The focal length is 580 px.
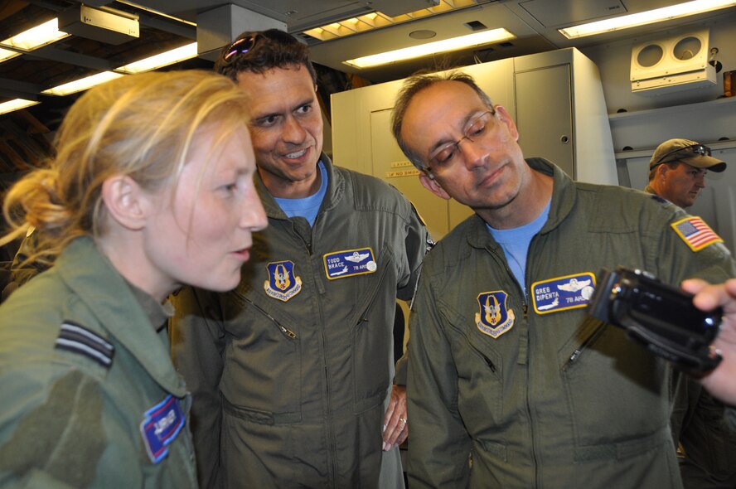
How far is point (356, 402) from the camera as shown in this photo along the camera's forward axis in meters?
1.86

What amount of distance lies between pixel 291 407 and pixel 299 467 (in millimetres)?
191

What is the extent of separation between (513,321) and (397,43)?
2962 mm

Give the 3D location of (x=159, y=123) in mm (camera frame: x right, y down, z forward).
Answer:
(-366, -212, 1018)

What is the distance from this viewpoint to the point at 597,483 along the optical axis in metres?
1.39

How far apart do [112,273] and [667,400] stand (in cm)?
131

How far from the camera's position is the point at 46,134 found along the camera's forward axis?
23.1ft

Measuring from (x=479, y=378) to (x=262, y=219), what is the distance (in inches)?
30.0

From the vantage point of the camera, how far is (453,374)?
65.7 inches

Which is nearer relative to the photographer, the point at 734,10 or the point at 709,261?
the point at 709,261

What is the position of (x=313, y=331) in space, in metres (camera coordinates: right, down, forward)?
(-0.17, 0.28, 1.83)

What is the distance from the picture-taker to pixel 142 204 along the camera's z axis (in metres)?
1.04

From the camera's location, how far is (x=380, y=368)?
1.95 meters

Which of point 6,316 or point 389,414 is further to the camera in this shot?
point 389,414

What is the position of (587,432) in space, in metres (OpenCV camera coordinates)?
(0.53, 0.45, 1.40)

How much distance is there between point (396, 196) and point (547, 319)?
84 cm

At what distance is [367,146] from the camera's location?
461cm

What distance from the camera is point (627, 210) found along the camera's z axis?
149 cm

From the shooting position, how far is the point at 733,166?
12.7ft

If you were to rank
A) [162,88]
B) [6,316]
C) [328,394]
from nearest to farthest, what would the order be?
1. [6,316]
2. [162,88]
3. [328,394]

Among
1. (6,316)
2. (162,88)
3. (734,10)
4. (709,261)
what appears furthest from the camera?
(734,10)

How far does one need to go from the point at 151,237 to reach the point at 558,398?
102 cm

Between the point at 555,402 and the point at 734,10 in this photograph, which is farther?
the point at 734,10
